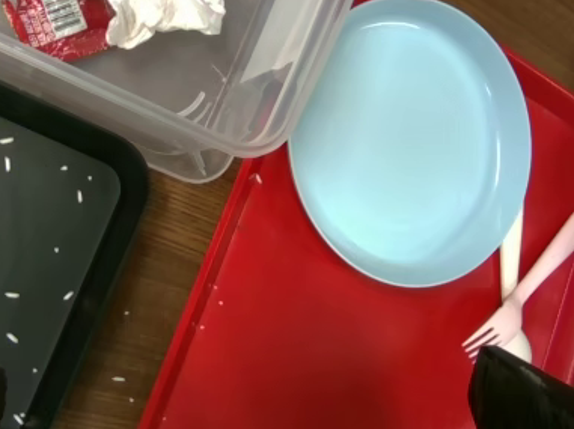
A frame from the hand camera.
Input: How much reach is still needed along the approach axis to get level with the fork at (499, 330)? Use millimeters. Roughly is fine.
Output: To be level with the fork at (499, 330), the gripper must still advance 185 mm.
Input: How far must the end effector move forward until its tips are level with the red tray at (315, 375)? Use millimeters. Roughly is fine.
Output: Counting only the direction the gripper points, the red tray is ahead of the jaw tips by 155 mm.
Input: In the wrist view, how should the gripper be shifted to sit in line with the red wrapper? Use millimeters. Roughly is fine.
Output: Pointing the fingers straight at the red wrapper calls for a shift of 90 mm to the left and 48 mm up.
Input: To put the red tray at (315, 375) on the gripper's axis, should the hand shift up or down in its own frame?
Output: To aim directly at the red tray at (315, 375), the end effector must shift, in its own frame, down.
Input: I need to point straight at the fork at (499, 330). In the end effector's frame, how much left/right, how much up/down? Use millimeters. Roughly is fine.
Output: The sideways and vertical offset from the gripper's axis to the fork at (499, 330) is 177 mm to the right and 152 mm down.
